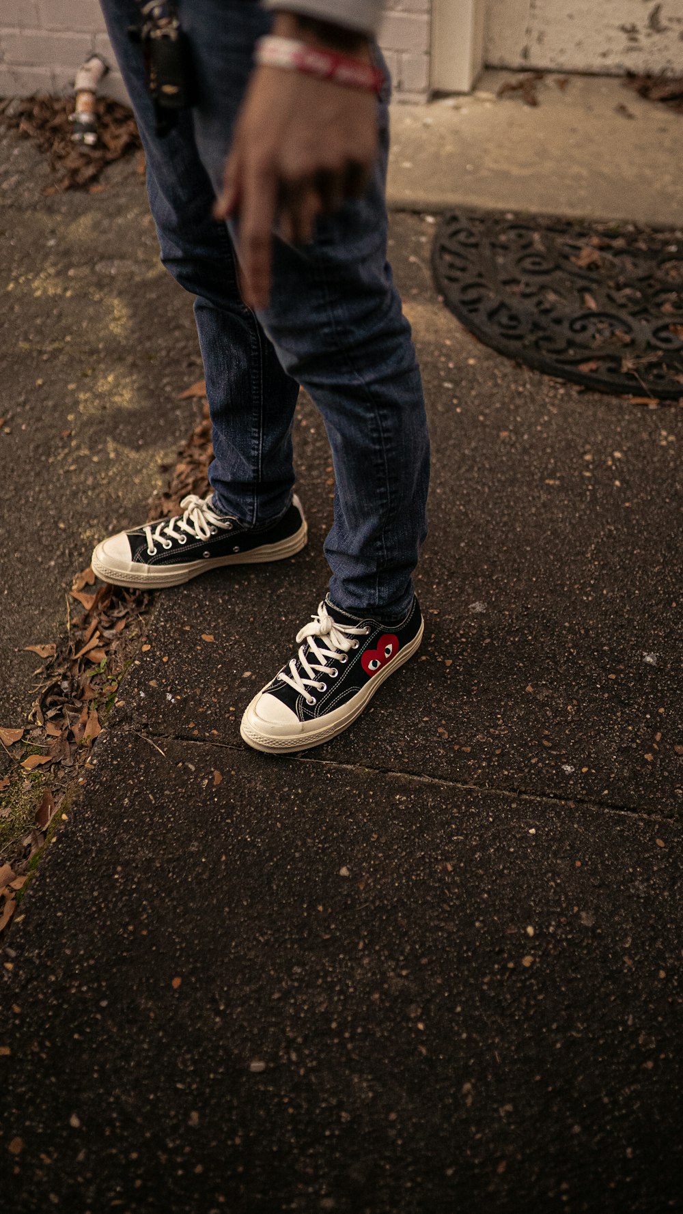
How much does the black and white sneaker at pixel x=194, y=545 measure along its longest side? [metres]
0.27 m
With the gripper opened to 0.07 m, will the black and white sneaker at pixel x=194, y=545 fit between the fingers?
No
